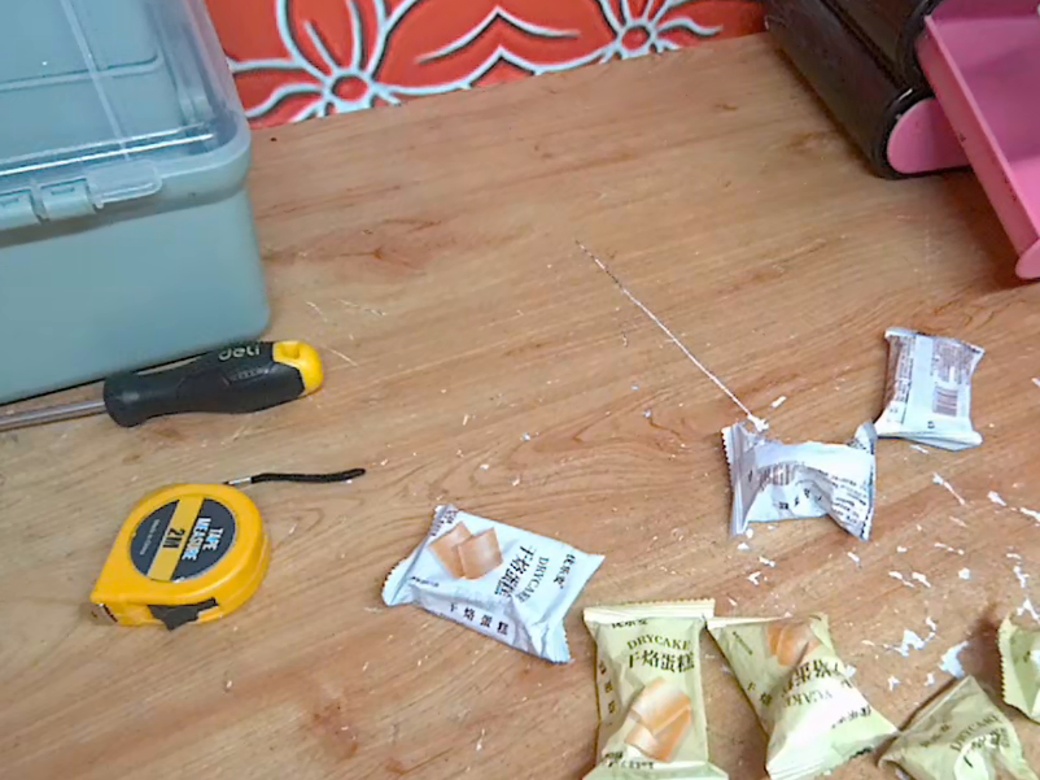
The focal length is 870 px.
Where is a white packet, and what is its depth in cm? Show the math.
Position in the image: (490, 576)
Edges: (412, 554), (571, 607)
Span in pixels = sqrt((571 - 412)^2 + (607 - 554)^2) = 168 px
Actual span: about 7.4 cm
Depth = focal length * actual span / span in pixels = 870 * 7.4 / 168 = 38.3 cm
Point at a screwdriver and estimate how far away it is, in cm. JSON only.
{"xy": [248, 377], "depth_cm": 41.9}
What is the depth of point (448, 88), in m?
0.657
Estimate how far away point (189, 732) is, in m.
0.333
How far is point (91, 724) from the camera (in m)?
0.332
